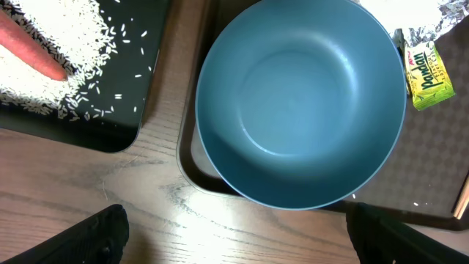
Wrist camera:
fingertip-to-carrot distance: 25.2 cm
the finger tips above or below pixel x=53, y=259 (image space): Above
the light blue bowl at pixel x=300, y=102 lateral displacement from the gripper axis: Right 7.4 cm
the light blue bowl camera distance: 27.0 cm
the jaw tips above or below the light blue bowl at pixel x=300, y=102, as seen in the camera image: Below
